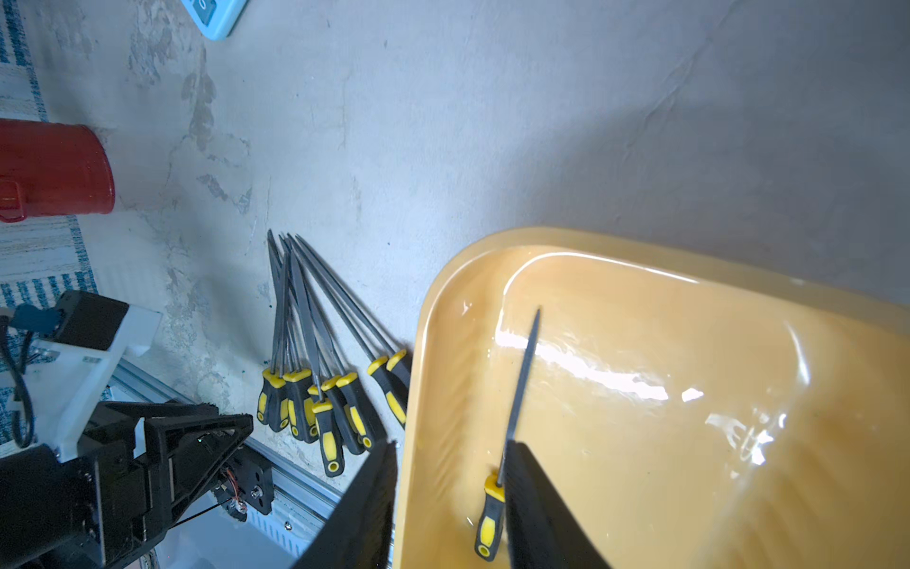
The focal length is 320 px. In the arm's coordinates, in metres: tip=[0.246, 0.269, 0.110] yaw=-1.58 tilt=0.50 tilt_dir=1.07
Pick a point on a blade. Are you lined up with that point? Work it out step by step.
Blade: at (535, 326)
Going straight down, the gripper lands at: (526, 342)
Gap right in the picture ≈ 0.005 m
Gap up in the picture ≈ 0.009 m
Picture right, in the arm's axes = (cos(yaw), sin(yaw)) = (cos(-1.58), sin(-1.58)) = (-0.009, -1.000)
Picture up, in the arm's axes = (-sin(yaw), cos(yaw)) = (1.000, -0.009)
Move = gap right · picture right + gap up · picture up = 0.005 · (-0.009, -1.000) + 0.009 · (1.000, -0.009) = (0.009, -0.005) m
Target = tip + move = (0.246, 0.269) + (0.009, -0.005) = (0.255, 0.264) m
Length of the move = √(0.009² + (-0.005)²) = 0.010 m
Lined up (within 0.02 m)? 0.010 < 0.02, so yes
